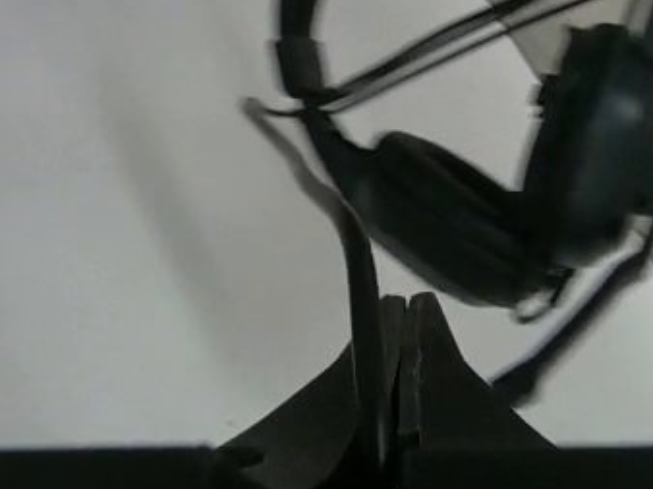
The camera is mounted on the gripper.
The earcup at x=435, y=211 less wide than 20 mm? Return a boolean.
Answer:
false
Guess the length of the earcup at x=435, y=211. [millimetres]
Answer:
In the real world, the longest dimension of the earcup at x=435, y=211 is about 81 mm.
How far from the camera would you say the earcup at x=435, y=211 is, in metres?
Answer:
From the lens, the earcup at x=435, y=211 is about 0.293 m away.
